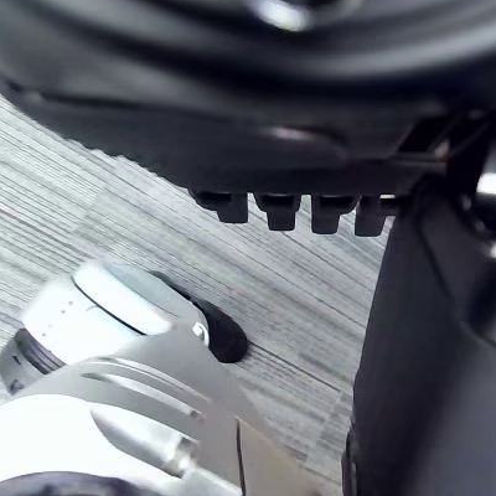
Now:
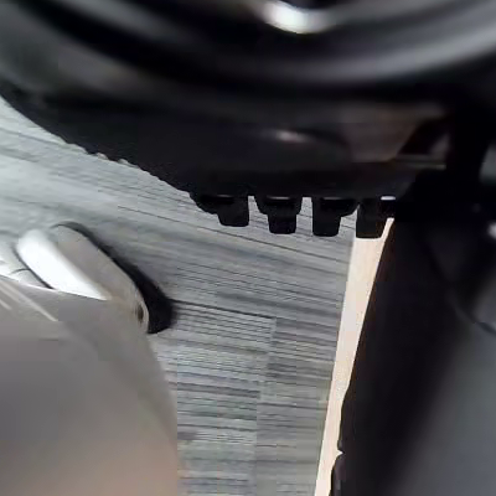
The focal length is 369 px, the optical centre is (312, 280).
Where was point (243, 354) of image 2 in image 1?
[302, 415]
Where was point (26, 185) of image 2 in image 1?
[181, 217]
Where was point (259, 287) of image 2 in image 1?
[337, 360]
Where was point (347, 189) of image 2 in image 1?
on the gripper
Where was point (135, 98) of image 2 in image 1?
on the gripper
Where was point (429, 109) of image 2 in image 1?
on the gripper
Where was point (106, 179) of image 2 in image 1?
[245, 230]
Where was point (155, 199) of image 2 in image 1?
[278, 258]
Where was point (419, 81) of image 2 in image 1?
on the gripper
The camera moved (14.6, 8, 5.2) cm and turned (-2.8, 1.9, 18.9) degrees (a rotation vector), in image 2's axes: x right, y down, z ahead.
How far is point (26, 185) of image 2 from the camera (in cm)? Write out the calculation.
Same point in image 1: (181, 217)
Lens distortion: small
Corrected for the turn = (181, 217) rotated by (2.8, -1.9, -18.9) degrees = (150, 247)
Shift in x = 150 - 26 = 124 px
Pixels from centre = 150 - 312 = -162 px
Depth = (focal length * move right - pixels from centre * move ahead) / shift = (369 * 14.6 - (-162) * 5.2) / 124 = (5387.4 - (-842.4)) / 124 = 6229.8 / 124 = 50.2 cm
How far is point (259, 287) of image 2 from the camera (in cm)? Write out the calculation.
Same point in image 1: (337, 360)
Lens distortion: small
Corrected for the turn = (337, 360) rotated by (2.8, -1.9, -18.9) degrees = (346, 331)
Shift in x = 346 - 259 = 87 px
Pixels from centre = 346 - 312 = 34 px
Depth = (focal length * move right - pixels from centre * move ahead) / shift = (369 * 14.6 - 34 * 5.2) / 87 = (5387.4 - 176.8) / 87 = 5210.6 / 87 = 59.9 cm
